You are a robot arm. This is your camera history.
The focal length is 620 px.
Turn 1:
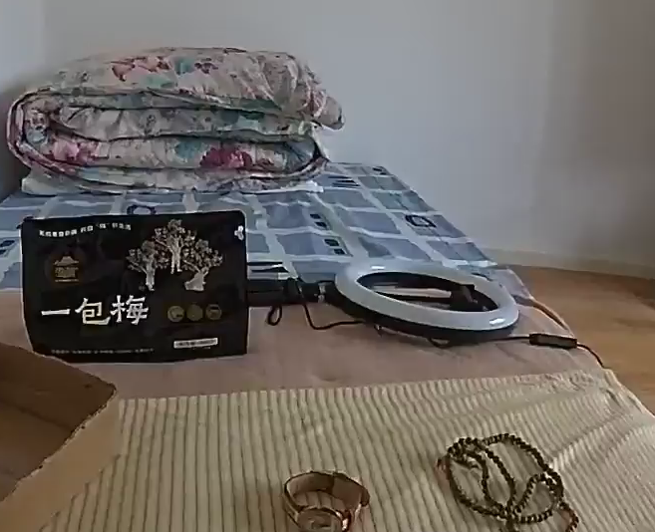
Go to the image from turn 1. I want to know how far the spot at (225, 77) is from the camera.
4.2 feet
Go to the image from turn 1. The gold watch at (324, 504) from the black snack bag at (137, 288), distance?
1.0 feet
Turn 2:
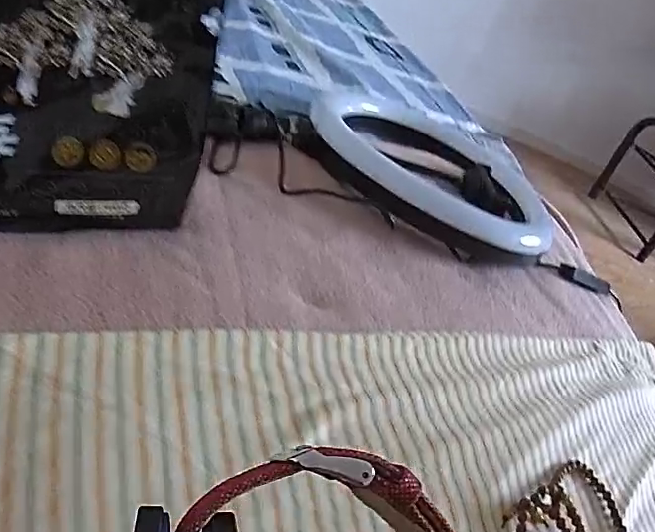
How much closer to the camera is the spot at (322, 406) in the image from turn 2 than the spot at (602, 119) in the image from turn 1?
5.6 feet
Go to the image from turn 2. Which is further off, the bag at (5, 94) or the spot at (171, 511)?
The bag at (5, 94)
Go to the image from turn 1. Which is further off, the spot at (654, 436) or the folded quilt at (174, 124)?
The folded quilt at (174, 124)
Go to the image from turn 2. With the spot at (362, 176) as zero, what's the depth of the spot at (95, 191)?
-0.5 feet
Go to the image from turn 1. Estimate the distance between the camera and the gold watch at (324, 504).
1.4 feet
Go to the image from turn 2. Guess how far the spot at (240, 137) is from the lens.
1.6 feet
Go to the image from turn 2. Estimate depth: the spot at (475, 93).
6.2 feet
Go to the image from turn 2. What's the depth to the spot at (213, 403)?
0.9 feet
